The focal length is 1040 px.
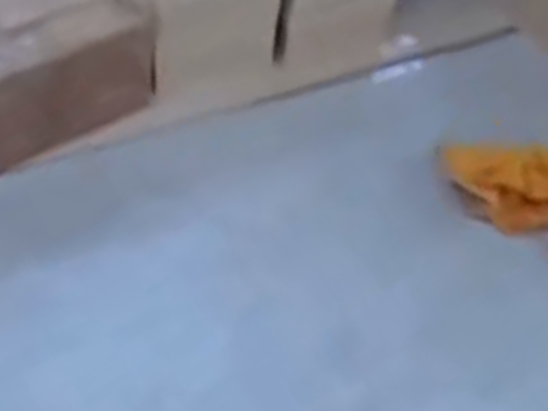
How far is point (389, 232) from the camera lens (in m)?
0.777

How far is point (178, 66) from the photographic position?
83.3cm

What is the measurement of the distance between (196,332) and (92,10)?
250 mm

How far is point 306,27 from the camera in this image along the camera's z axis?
862 millimetres

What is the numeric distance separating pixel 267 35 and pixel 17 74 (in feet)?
0.730

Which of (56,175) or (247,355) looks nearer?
(247,355)

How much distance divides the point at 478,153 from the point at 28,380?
0.381 metres

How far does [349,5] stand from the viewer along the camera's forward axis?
0.858 meters

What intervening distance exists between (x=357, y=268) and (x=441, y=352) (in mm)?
86

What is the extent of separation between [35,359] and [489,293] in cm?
32.3

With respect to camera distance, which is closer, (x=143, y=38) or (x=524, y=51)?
(x=143, y=38)

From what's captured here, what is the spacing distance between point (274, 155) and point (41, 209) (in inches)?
7.49

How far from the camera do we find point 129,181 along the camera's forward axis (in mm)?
795

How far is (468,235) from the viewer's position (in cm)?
79.5

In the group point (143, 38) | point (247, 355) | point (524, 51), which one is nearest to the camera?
point (247, 355)

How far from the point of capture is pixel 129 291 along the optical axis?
0.722 metres

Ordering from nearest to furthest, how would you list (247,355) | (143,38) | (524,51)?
(247,355) → (143,38) → (524,51)

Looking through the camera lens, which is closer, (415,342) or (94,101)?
(415,342)

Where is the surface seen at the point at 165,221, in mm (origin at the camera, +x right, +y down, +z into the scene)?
(-81, 12, 767)

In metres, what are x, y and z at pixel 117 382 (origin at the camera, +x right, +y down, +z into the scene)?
(-0.104, 0.117, 0.683)

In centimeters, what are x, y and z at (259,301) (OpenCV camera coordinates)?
(-1.1, 6.7, 72.8)

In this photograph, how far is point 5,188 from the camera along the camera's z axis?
0.772 m

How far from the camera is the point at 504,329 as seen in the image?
0.733 meters
